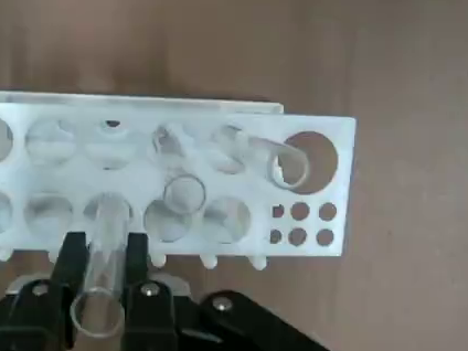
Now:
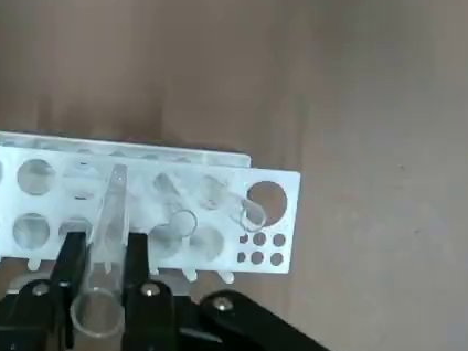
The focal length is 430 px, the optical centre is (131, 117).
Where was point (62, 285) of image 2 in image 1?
on the gripper
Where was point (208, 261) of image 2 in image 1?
[232, 243]
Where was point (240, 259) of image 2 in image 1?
[274, 240]
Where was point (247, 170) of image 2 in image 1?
[281, 118]
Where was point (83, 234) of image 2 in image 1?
on the gripper
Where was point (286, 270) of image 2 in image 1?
[339, 252]
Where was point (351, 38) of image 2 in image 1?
out of view
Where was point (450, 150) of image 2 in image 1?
out of view
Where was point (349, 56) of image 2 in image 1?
out of view
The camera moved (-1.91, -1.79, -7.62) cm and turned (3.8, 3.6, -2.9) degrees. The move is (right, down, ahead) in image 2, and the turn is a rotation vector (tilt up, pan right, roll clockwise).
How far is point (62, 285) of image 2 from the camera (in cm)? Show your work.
Match in image 1: it moves with the camera, so can't triangulate
Estimated depth ≈ 11.7 cm
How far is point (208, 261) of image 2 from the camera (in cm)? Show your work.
Match in image 1: (232, 243)
Lens distortion: small
With the camera's turn undone = (232, 243) rotated by (-3.8, -3.6, 2.9) degrees = (199, 277)
Parallax in y = 277 − 261 = 16 px
Pixels from centre = 277 − 117 = 160 px
Depth = (focal length × move down − pixels from centre × move ahead) ÷ parallax = (430 × (-1.79) − 160 × (-7.62)) ÷ 16 = (-769.7 − (-1219.2)) ÷ 16 = 449.5 ÷ 16 = 28.1 cm
